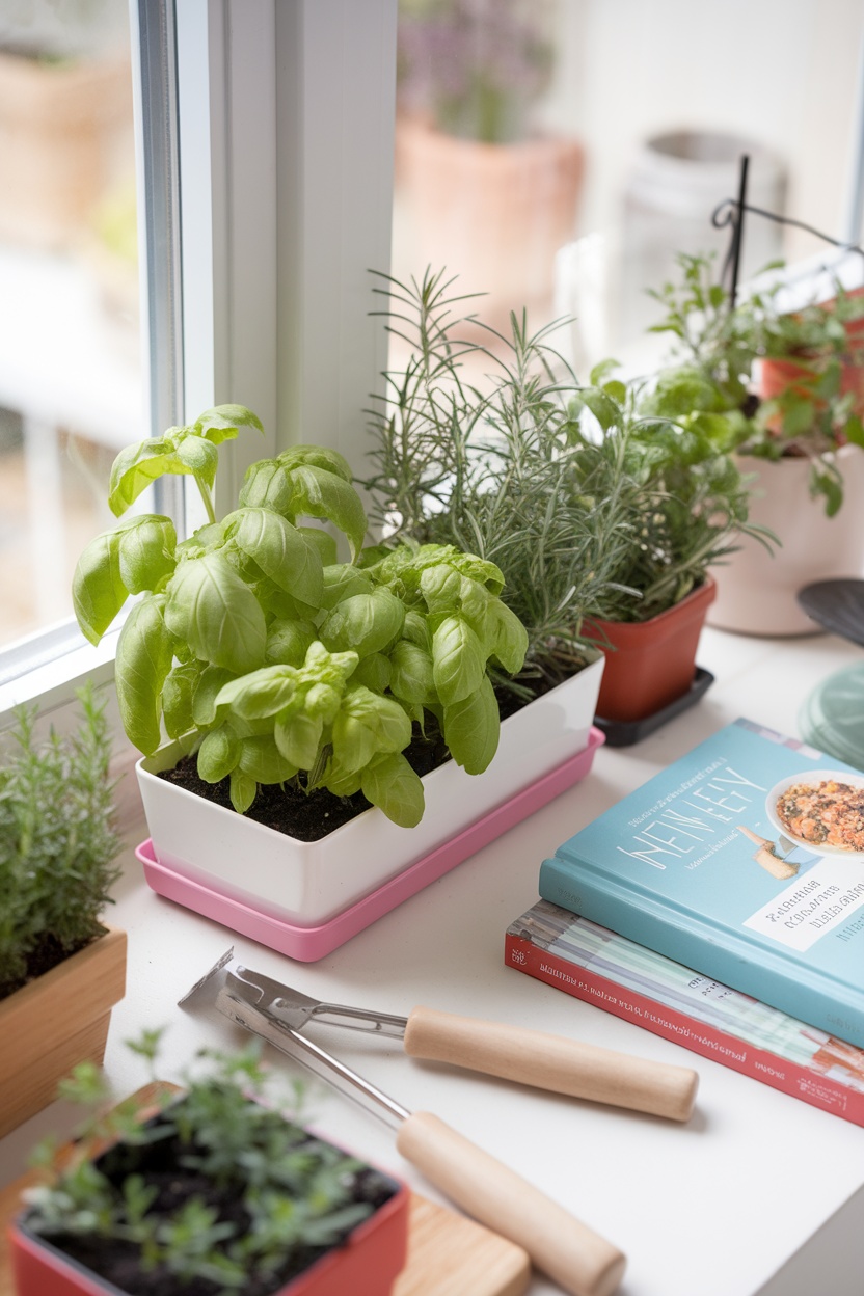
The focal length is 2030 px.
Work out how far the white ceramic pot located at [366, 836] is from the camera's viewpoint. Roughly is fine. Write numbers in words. One hundred two centimetres.
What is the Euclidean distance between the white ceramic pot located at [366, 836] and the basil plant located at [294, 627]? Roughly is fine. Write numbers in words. Eleven centimetres.
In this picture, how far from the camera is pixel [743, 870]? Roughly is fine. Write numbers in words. One hundred six centimetres.
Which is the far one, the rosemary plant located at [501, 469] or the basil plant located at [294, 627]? The rosemary plant.
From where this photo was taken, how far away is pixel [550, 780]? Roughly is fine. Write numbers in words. One hundred sixteen centimetres.
